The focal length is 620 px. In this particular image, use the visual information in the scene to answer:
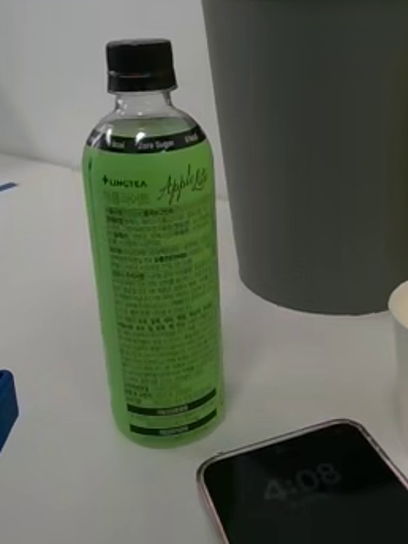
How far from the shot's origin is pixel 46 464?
33.8cm

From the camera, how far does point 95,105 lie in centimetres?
76.6

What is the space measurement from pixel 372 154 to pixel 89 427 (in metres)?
0.238

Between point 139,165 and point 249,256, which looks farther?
point 249,256

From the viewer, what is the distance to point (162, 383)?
320mm

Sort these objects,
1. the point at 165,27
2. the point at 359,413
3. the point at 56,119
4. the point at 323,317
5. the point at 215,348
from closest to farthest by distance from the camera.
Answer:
1. the point at 215,348
2. the point at 359,413
3. the point at 323,317
4. the point at 165,27
5. the point at 56,119

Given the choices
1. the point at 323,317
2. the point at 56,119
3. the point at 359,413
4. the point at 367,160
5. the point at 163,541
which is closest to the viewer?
the point at 163,541

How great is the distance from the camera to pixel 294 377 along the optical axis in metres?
0.390

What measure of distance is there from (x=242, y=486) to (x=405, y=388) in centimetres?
9.6

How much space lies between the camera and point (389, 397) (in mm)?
366

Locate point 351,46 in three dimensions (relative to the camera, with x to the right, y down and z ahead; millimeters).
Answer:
(87, -133, 350)

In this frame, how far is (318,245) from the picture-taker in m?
0.428

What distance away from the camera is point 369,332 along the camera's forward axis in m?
0.429

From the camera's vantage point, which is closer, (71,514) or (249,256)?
(71,514)

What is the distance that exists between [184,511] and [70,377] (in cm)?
13.6

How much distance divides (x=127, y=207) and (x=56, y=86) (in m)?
0.582

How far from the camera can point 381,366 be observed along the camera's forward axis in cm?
39.5

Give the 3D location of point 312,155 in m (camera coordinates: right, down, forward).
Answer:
(0.071, -0.076, 0.396)

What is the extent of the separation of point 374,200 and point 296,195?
52 mm

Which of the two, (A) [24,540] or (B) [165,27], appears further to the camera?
(B) [165,27]

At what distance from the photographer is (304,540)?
0.239 metres

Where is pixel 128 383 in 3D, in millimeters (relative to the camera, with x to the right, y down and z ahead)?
(-37, 55, 325)

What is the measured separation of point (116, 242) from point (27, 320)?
0.211 m
